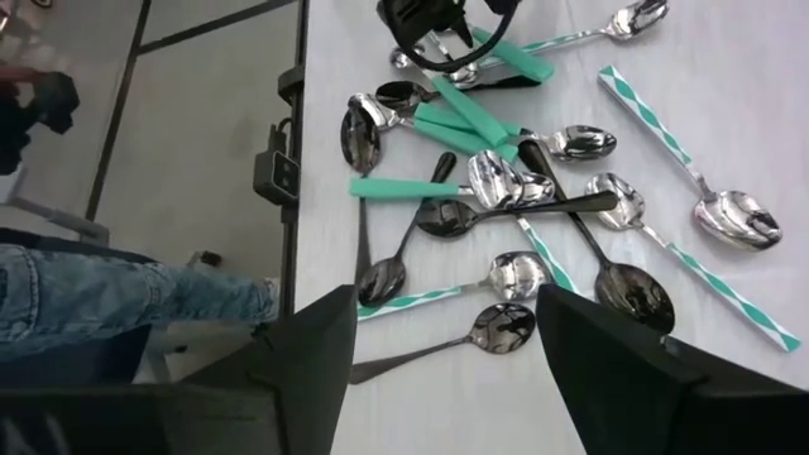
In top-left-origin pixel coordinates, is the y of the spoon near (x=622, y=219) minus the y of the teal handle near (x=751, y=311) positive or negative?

Negative

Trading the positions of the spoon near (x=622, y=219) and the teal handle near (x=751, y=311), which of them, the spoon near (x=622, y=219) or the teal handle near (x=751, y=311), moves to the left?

The teal handle

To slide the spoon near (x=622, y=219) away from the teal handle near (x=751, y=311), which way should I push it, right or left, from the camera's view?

Left

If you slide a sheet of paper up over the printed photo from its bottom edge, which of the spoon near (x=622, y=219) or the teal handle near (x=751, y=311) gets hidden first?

The teal handle

